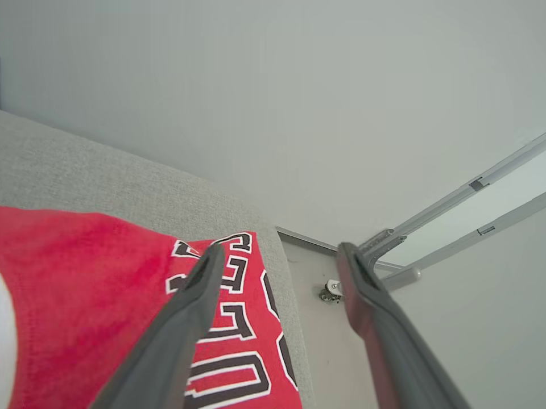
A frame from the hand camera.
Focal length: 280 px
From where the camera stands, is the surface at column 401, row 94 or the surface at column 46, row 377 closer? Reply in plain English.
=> The surface at column 46, row 377, I think.
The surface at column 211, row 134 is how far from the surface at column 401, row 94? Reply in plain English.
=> Best guess: 35.1 cm.
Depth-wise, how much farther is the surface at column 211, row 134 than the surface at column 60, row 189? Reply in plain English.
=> That's about 32.3 cm.
